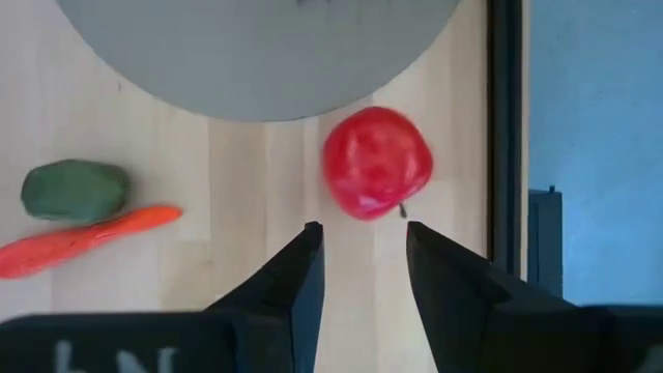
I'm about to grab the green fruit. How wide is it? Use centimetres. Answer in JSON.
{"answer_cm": 4}
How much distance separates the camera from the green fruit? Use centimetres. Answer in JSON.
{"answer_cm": 24}
